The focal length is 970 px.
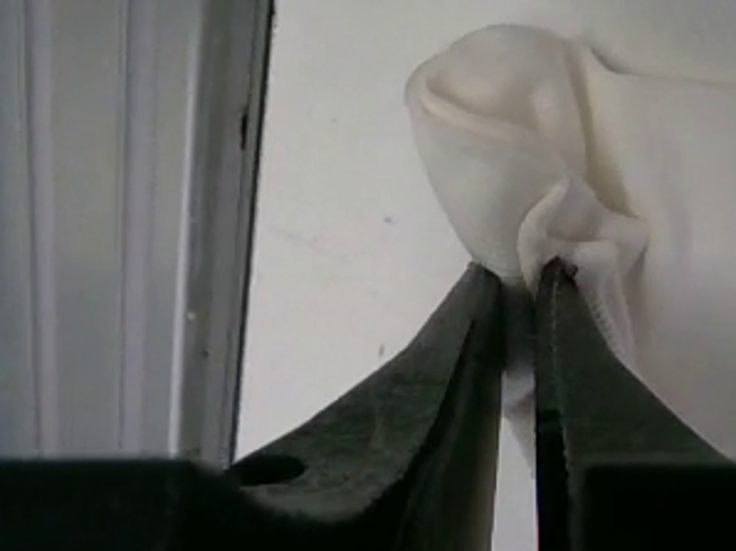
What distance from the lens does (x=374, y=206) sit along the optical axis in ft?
0.614

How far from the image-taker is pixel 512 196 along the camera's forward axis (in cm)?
15.5

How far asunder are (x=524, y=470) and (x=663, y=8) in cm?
9.3

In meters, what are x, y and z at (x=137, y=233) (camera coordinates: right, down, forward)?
(-0.050, -0.010, 0.228)

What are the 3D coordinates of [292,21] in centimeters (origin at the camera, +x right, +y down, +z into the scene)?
(-1.4, -4.7, 18.0)

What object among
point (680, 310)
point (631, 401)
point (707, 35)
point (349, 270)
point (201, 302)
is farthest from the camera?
point (201, 302)

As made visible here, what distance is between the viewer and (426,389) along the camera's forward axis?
0.100 meters

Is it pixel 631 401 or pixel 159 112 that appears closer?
pixel 631 401

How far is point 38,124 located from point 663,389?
15.1 centimetres

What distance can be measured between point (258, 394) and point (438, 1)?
105 mm

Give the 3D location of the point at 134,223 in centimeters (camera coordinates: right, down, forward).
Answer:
(-5.0, -1.2, 22.7)

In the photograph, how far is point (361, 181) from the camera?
0.186 meters

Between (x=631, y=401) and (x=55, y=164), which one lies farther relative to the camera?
(x=55, y=164)

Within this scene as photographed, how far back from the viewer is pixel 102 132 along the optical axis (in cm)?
22.0

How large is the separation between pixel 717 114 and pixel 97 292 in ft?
0.517

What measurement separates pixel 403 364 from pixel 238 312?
0.394ft

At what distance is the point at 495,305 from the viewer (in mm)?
144

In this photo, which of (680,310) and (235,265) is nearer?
(680,310)

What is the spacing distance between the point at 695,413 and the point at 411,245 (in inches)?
2.38

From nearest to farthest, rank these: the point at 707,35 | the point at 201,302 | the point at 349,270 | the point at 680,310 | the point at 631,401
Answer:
the point at 631,401 → the point at 707,35 → the point at 680,310 → the point at 349,270 → the point at 201,302

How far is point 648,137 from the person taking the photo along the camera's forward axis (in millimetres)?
147

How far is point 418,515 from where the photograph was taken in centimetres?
8.5

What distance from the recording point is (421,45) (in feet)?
0.545
